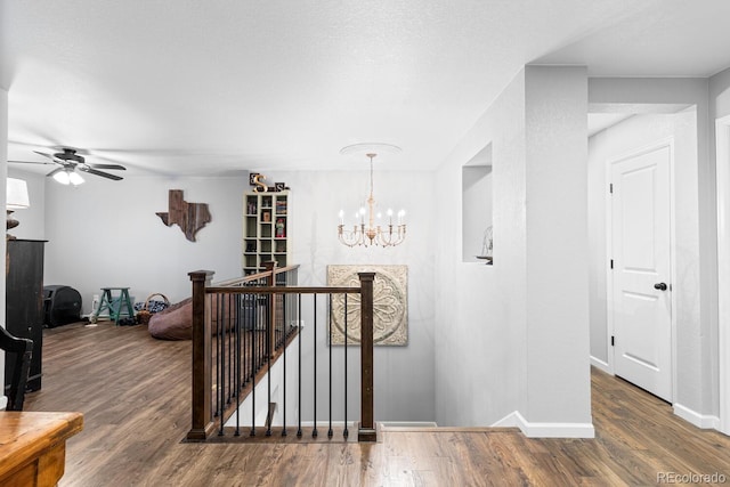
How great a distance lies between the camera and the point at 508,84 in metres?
2.96

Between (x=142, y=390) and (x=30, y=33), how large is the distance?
8.99 ft

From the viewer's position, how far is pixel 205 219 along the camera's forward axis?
6723mm

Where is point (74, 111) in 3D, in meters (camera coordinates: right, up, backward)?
(-2.45, 1.12, -3.51)

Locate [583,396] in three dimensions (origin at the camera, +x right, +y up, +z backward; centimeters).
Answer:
(139, -97, -264)

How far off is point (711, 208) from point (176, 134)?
460 cm

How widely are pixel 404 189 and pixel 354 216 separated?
85 centimetres

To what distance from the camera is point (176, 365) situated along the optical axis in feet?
14.3

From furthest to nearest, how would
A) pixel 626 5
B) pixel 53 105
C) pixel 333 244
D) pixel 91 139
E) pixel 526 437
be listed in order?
pixel 333 244 → pixel 91 139 → pixel 53 105 → pixel 526 437 → pixel 626 5

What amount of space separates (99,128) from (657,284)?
5274mm

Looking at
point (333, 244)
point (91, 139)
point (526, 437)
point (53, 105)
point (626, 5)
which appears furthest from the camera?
point (333, 244)

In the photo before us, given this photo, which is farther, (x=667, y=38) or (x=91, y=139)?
(x=91, y=139)

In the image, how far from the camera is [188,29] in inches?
87.1

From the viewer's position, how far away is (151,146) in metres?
4.77

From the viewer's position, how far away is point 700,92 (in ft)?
9.52

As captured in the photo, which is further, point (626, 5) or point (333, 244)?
point (333, 244)

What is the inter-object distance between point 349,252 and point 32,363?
381cm

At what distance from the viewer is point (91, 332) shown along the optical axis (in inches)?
235

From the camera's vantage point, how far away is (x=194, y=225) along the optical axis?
22.1 feet

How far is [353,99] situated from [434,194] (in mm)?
3167

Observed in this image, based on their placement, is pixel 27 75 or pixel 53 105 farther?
pixel 53 105

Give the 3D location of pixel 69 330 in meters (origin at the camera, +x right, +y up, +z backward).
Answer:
(-4.38, -1.28, -6.15)

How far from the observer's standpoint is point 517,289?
2811mm
